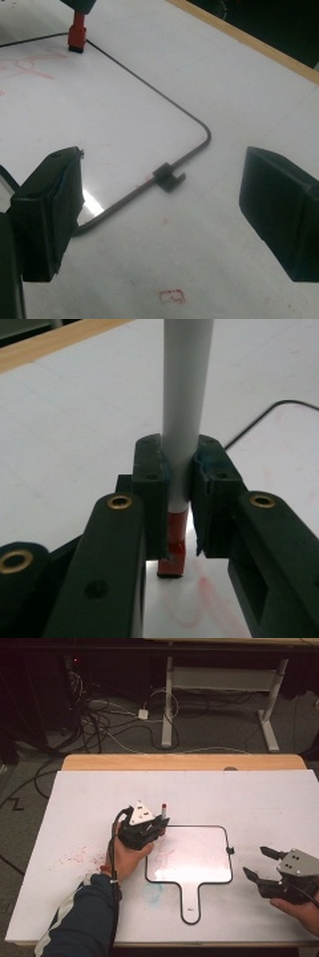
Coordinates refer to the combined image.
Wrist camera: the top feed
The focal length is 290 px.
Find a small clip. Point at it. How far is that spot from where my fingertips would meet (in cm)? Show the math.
Where the fingertips would meet: at (161, 176), depth ≈ 11.2 cm
Small clip: at (168, 177), depth ≈ 20.9 cm
Forward = object depth - fingertip depth = 20.9 - 11.2 = 9.7 cm
Right of the fingertips ≈ 1.2 cm
Down from the fingertips ≈ 0.7 cm
Total distance = √(forward² + right² + down²) = √(9.7² + 1.2² + 0.7²) = 9.8 cm
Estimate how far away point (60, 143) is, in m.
0.208
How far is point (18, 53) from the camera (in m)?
0.274
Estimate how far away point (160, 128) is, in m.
0.243
